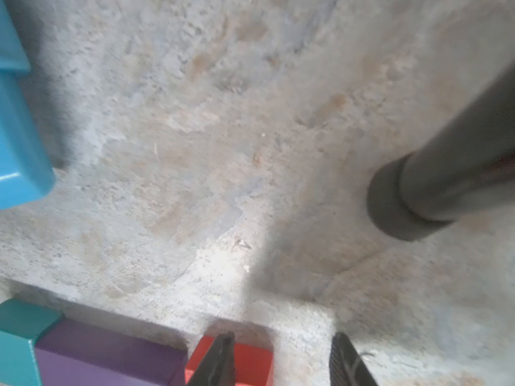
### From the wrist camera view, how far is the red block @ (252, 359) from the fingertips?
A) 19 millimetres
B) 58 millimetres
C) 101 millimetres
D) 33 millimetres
A

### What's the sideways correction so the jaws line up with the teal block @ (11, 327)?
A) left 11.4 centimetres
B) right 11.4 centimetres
A

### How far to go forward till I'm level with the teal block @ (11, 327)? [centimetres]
1.6 centimetres

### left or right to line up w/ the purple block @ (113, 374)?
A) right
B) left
B

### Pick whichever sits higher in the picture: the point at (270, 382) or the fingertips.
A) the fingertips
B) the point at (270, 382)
A

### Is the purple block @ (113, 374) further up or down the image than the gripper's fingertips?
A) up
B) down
B

